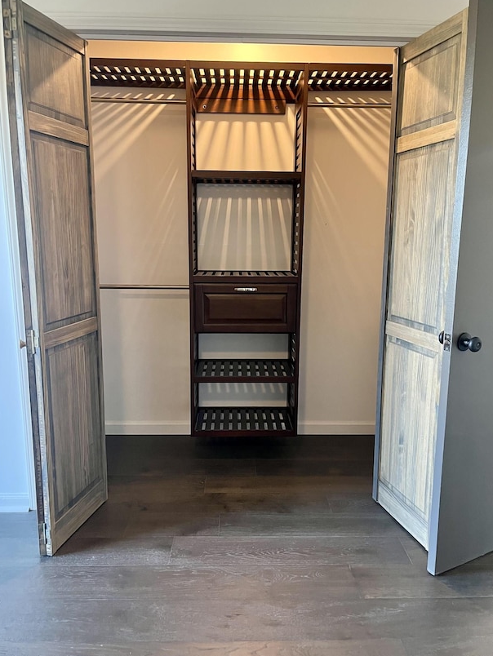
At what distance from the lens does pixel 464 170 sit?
1.69m

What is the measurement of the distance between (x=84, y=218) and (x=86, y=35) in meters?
0.82

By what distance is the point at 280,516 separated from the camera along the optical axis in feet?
7.65

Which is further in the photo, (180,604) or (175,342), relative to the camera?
(175,342)

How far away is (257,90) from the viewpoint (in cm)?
287

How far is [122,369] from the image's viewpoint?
3.26 m

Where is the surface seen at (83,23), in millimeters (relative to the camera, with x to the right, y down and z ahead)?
(-715, -1339, 2066)

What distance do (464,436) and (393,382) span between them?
0.49 m

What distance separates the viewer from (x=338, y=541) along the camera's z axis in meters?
2.14

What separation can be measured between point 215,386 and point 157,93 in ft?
6.36

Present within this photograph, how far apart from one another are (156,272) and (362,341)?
1509mm

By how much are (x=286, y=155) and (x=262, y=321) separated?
1.10 m

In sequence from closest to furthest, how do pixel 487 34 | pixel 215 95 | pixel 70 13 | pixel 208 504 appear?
pixel 487 34, pixel 70 13, pixel 208 504, pixel 215 95

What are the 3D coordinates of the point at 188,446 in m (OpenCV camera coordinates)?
(-0.39, 0.80, 3.13)

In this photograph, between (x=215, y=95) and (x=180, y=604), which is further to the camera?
(x=215, y=95)

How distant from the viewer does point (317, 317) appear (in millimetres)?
3242

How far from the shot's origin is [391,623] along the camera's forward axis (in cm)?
168

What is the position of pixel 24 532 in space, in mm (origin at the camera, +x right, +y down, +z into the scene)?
(-1058, 973, 2224)

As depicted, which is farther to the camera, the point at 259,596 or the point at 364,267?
the point at 364,267

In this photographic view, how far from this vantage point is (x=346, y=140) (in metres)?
3.03

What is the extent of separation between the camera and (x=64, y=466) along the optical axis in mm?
2099

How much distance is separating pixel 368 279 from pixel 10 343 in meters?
2.24

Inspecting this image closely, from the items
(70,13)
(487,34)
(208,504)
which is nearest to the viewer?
(487,34)
